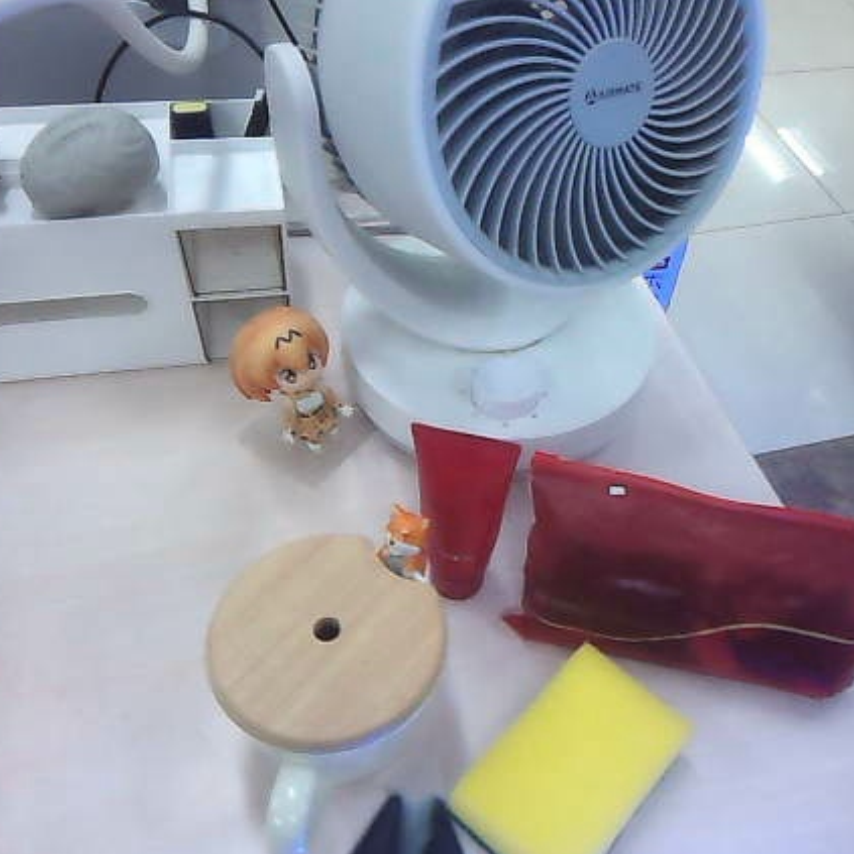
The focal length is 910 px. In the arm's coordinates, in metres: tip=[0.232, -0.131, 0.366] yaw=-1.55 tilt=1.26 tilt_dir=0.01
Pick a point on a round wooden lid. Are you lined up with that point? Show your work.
Round wooden lid: pixel (326, 643)
Spot straight below the gripper: below the image
Gap right in the image ≈ -0.063 m
Gap up in the image ≈ 0.171 m
Image right, in the arm's axes = (cos(yaw), sin(yaw)) = (cos(-1.55), sin(-1.55)) = (0.021, -1.000)
Image up, in the arm's axes = (-sin(yaw), cos(yaw)) = (1.000, 0.021)
Move = gap right × image right + gap up × image up = -0.063 × (0.021, -1.000) + 0.171 × (1.000, 0.021) = (0.170, 0.067) m
Goal = tip + move = (0.232, -0.131) + (0.170, 0.067) = (0.402, -0.064) m
Distance to move = √(0.170² + 0.067²) = 0.183 m
Lined up (within 0.02 m)? 0.183 ≥ 0.02, so no
